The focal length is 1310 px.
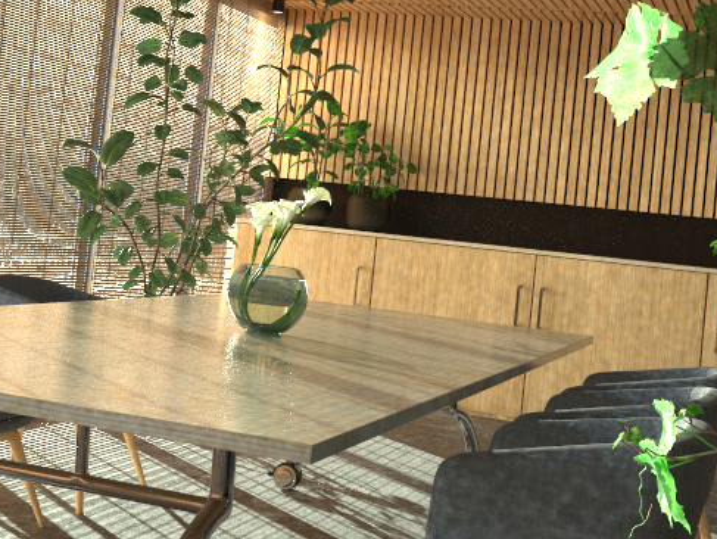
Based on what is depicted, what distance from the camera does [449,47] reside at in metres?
10.5

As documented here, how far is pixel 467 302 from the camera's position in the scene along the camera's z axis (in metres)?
9.82

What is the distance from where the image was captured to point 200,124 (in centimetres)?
966

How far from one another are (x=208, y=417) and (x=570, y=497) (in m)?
0.94

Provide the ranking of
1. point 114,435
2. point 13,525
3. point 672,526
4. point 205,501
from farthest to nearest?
point 114,435 > point 13,525 > point 205,501 > point 672,526

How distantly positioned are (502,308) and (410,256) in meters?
0.81

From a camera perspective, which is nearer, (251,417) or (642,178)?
(251,417)

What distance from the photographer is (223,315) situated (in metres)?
5.27

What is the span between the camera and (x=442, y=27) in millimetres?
10522

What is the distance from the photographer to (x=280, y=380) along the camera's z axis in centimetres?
348

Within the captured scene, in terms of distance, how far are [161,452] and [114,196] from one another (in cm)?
154

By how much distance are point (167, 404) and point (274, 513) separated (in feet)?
10.7

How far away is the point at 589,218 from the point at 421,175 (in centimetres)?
137

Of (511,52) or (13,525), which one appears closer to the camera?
(13,525)

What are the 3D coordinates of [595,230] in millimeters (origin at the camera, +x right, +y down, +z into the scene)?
(1862, -311, 10321)

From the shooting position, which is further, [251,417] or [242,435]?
[251,417]

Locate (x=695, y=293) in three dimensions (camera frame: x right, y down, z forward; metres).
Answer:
(2.38, 0.17, 9.31)

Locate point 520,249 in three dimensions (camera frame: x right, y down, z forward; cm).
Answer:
(119, -15, 968)

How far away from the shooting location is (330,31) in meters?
10.8

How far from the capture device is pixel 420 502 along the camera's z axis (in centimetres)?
660

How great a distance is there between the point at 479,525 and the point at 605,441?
0.65m

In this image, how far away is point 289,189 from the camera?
36.5 feet

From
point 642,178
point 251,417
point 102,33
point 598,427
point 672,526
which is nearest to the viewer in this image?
point 251,417
